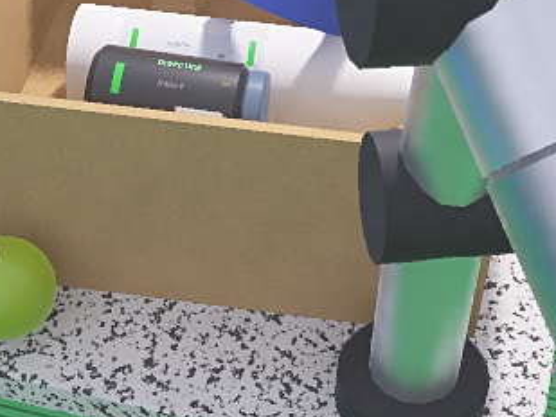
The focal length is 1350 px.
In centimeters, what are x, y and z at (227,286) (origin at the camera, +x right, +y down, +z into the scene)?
(-3.6, 5.6, 96.1)

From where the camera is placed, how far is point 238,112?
0.972 meters

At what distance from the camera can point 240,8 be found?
1.242 meters

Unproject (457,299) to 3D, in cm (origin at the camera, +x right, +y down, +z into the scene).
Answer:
(10.8, 5.5, 81.0)

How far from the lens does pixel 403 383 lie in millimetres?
861

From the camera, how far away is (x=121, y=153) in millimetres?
887

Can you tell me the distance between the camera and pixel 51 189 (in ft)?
3.015

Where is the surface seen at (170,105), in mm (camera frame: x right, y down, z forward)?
(-78, -75, 971)

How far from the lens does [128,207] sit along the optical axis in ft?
3.020

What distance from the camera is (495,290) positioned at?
997mm

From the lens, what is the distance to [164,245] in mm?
941

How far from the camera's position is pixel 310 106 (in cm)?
105.5
